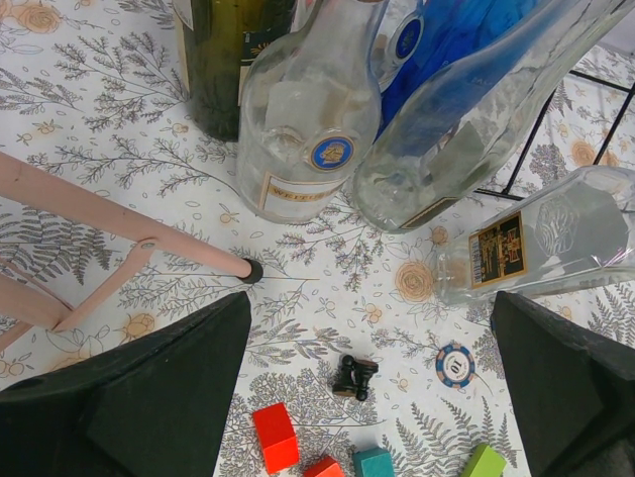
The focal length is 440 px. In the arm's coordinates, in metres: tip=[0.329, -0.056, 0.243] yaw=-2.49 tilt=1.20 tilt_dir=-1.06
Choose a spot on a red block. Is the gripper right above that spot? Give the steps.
Red block: at (277, 437)
Where the gripper would land: (280, 347)
Offset right in the picture ~ -0.001 m
Offset up in the picture ~ -0.067 m
Picture right, in the arm's axes = (cos(yaw), sin(yaw)) = (cos(-2.49), sin(-2.49)) = (-0.795, -0.606)
Picture up, in the arm's axes = (-sin(yaw), cos(yaw)) = (0.606, -0.795)
Move = offset right * picture right + offset up * picture up = -0.001 * (-0.795, -0.606) + (-0.067) * (0.606, -0.795) = (-0.040, 0.054) m
Goal = tip + move = (0.329, -0.056) + (-0.040, 0.054) = (0.289, -0.002) m
Distance to move = sqrt((-0.040)**2 + 0.054**2) = 0.067 m
Lined up (within 0.02 m)? 0.067 >= 0.02, so no
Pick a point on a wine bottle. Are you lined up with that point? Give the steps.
Wine bottle: at (226, 27)
Where the gripper would land: (280, 347)
Offset right in the picture ~ -0.063 m
Offset up in the picture ~ 0.171 m
Picture right, in the arm's axes = (cos(yaw), sin(yaw)) = (cos(-2.49), sin(-2.49)) = (-0.795, -0.606)
Picture up, in the arm's axes = (-sin(yaw), cos(yaw)) = (0.606, -0.795)
Move = offset right * picture right + offset up * picture up = -0.063 * (-0.795, -0.606) + 0.171 * (0.606, -0.795) = (0.154, -0.098) m
Goal = tip + move = (0.329, -0.056) + (0.154, -0.098) = (0.483, -0.154) m
Distance to move = sqrt(0.154**2 + (-0.098)**2) = 0.183 m
Lined up (within 0.02 m)? 0.183 >= 0.02, so no
